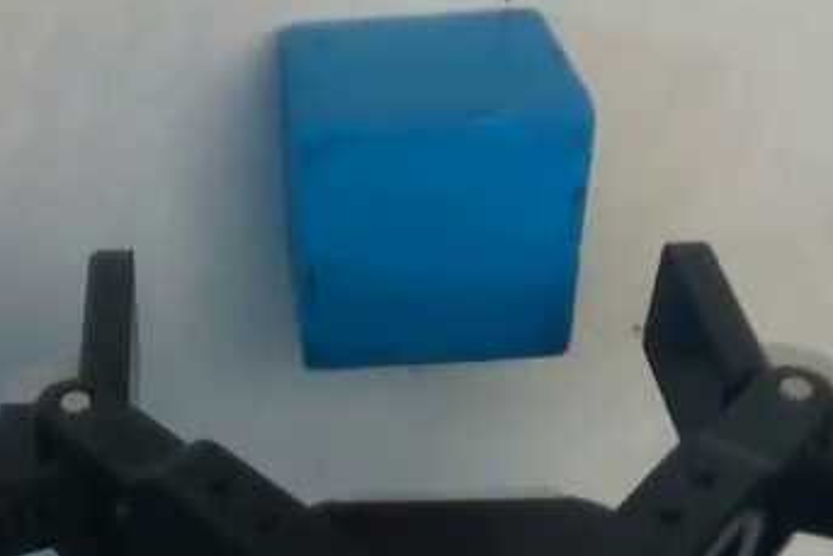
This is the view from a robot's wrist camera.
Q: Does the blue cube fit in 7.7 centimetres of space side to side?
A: yes
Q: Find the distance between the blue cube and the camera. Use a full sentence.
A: The range from the camera to the blue cube is 24.3 centimetres.
